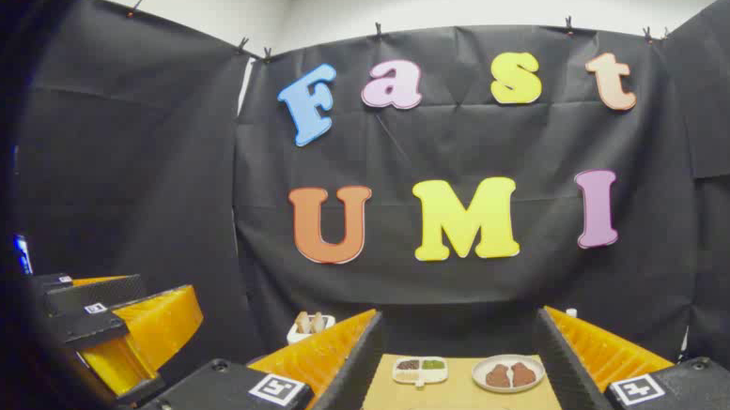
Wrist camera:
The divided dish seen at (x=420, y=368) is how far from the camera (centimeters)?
Maybe 77.8 cm.
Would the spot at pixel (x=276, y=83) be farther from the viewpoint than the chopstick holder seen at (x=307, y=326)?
yes
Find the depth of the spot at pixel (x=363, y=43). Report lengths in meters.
1.114 m, roughly.
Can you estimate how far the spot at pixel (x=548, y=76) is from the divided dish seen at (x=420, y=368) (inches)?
I get 50.1 in.
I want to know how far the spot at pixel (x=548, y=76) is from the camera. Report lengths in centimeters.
Its depth is about 91.6 cm.
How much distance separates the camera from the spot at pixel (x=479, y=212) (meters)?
It's about 0.969 m away.
